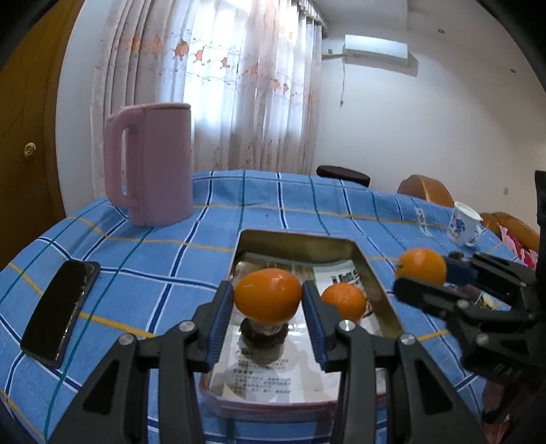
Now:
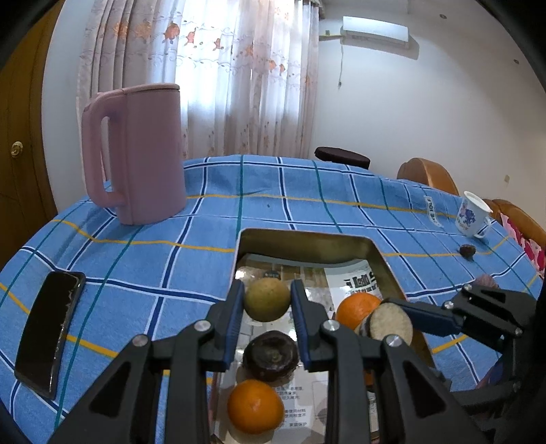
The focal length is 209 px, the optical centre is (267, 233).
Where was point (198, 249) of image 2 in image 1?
[203, 248]
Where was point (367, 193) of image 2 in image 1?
[359, 206]
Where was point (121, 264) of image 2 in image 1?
[133, 257]
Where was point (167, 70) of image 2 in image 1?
[176, 86]
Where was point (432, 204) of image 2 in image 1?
[423, 215]
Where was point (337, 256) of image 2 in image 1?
[325, 256]
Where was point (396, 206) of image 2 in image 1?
[386, 218]
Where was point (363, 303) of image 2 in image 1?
[342, 290]
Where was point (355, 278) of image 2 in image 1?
[340, 276]
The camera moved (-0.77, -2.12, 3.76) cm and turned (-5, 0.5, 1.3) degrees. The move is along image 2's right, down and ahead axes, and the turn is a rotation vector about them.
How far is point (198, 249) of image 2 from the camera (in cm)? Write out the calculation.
Same point in image 1: (203, 248)
Lens distortion: small
Corrected for the turn = (203, 248) rotated by (5, -0.5, -1.3) degrees = (201, 231)
Disparity in y = 231 - 249 = -18 px
Pixels from centre = 231 - 233 = -2 px
Depth = (focal length * move down - pixels from centre * move ahead) / disparity = (209 * (-2.12) - (-2) * 3.76) / (-18) = (-443.08 - (-7.52)) / (-18) = -435.56 / (-18) = 24.2 cm
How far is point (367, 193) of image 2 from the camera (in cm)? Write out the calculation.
Same point in image 1: (359, 206)
Lens distortion: too large to triangulate
Estimated depth: about 40.5 cm
